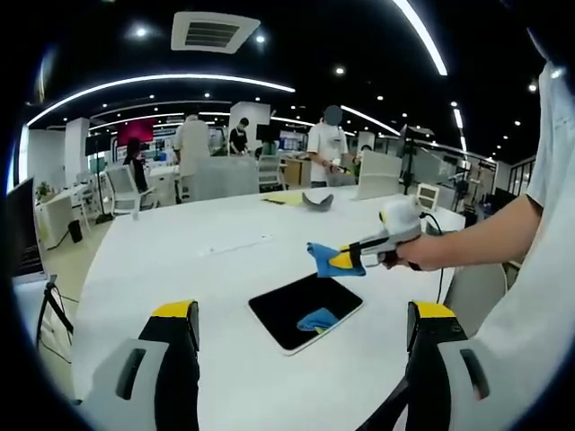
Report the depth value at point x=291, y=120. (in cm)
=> Approximately 594.8 centimetres.
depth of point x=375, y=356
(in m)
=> 0.270 metres.
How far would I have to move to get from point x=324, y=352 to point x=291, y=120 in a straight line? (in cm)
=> Roughly 675.5 centimetres.
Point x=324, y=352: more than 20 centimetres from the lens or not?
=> yes
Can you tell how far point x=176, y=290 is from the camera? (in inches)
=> Its depth is about 14.9 inches.
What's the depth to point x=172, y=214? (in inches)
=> 32.1 inches.
